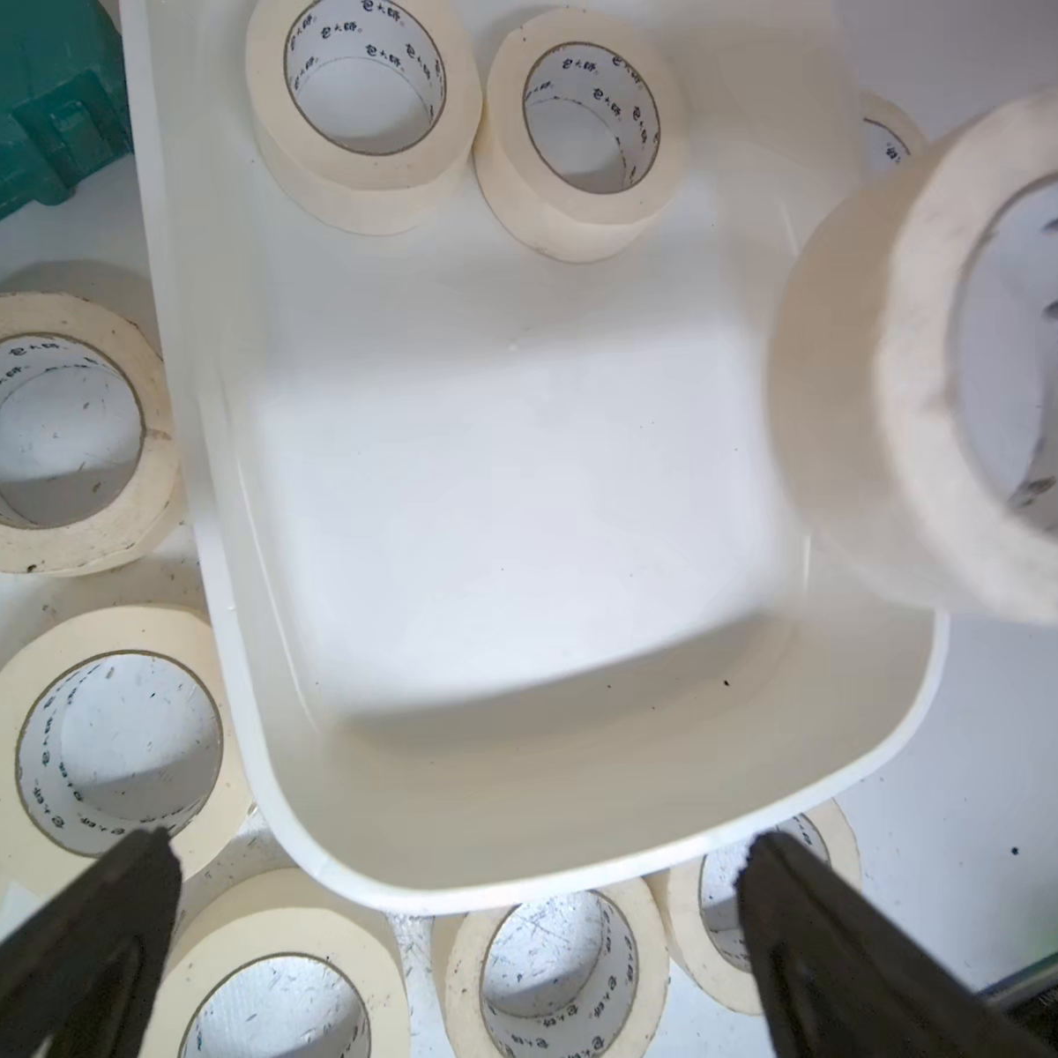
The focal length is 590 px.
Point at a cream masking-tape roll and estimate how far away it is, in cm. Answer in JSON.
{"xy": [32, 361], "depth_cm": 27.4}
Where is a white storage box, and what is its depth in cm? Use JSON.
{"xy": [555, 659], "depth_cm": 32.5}
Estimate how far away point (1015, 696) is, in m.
0.390
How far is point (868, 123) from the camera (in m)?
0.396
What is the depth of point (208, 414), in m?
0.221
